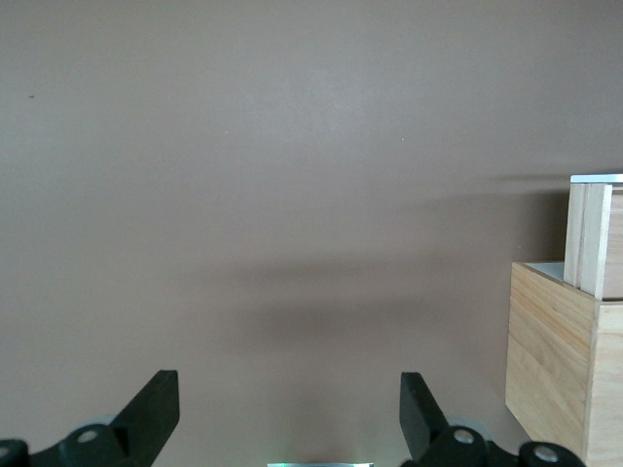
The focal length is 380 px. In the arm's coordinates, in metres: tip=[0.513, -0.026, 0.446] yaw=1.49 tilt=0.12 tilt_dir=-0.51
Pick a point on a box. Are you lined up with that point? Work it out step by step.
Box: pixel (566, 333)
Spot straight below the gripper: (321, 221)
Error right in the picture ≈ 0.306 m
Error up in the picture ≈ -0.123 m
Picture right, in the arm's axes = (cos(yaw), sin(yaw)) = (cos(1.49), sin(1.49)) = (0.081, 0.997)
Picture up, in the arm's axes = (-sin(yaw), cos(yaw)) = (-0.997, 0.081)
Move = error right × picture right + error up × picture up = 0.306 × (0.081, 0.997) + (-0.123) × (-0.997, 0.081) = (0.147, 0.295) m
Goal = tip + move = (0.513, -0.026) + (0.147, 0.295) = (0.660, 0.269) m
Length of the move = √(0.147² + 0.295²) = 0.330 m
Lined up (within 0.02 m)? 0.330 ≥ 0.02, so no
